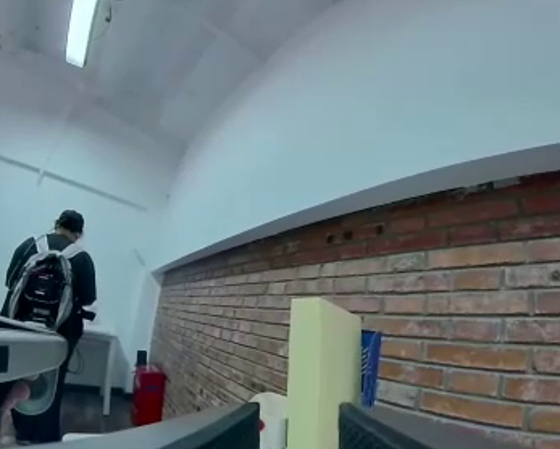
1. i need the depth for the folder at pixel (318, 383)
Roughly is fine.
~22 cm
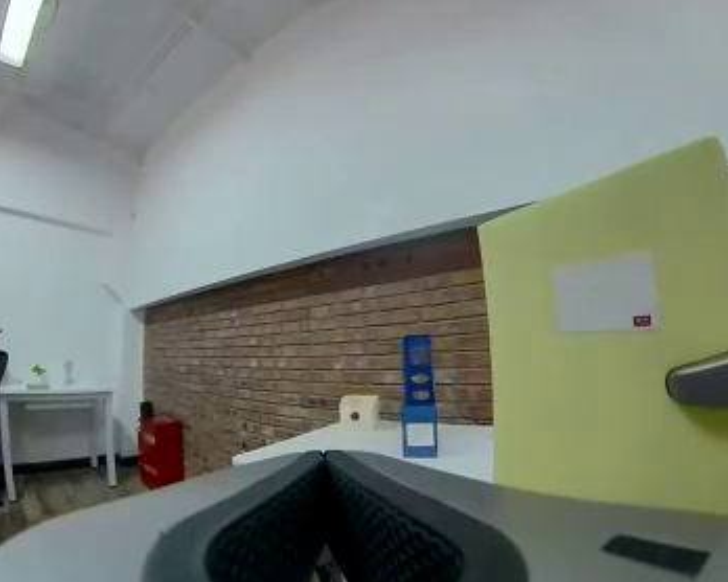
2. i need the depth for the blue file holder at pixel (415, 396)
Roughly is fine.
~94 cm
